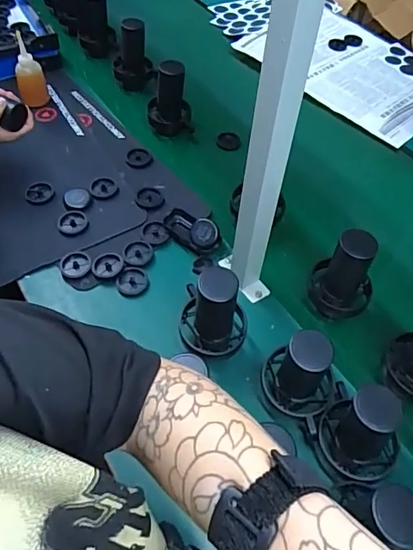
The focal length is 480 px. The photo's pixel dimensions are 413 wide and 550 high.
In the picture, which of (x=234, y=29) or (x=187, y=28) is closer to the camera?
(x=234, y=29)

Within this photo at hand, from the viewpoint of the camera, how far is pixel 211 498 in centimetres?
27.9

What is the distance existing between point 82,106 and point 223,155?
13.96 inches

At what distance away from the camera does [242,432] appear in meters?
0.289

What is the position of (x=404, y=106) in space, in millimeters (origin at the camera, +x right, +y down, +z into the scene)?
(493, -422, 1153)

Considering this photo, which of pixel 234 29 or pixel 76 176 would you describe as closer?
pixel 76 176

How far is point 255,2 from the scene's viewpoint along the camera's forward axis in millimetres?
1406

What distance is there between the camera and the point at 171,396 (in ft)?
1.017

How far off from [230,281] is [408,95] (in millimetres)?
880

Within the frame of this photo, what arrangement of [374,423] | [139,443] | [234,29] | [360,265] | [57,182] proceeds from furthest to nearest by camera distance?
[234,29] > [57,182] > [360,265] > [374,423] > [139,443]

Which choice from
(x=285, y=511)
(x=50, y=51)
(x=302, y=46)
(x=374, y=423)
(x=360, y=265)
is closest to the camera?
(x=285, y=511)

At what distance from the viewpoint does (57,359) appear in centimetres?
28.7

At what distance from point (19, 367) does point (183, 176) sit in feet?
2.795

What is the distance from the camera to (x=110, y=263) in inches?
32.63

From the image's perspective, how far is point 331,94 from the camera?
115.0cm

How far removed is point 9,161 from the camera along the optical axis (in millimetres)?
967

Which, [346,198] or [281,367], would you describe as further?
[346,198]

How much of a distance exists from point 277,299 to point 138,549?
1.813 feet

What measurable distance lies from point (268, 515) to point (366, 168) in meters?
1.016

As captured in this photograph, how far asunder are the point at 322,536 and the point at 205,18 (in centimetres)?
152.2

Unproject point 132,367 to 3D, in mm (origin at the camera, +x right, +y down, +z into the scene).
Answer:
(-48, 58, 320)

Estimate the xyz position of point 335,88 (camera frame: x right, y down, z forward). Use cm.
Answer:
(33.1, -47.8, 117.6)

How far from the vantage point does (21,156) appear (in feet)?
3.226
